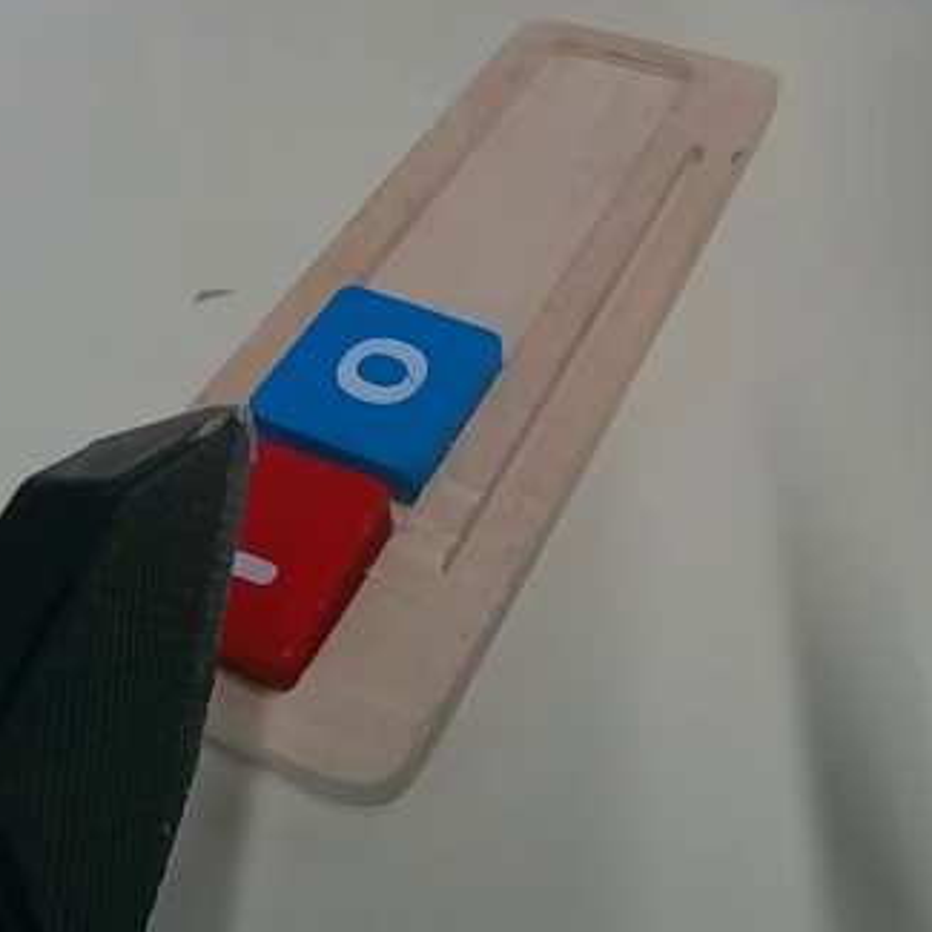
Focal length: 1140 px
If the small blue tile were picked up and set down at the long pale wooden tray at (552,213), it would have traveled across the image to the right.
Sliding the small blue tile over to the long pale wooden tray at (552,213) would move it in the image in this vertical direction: up.
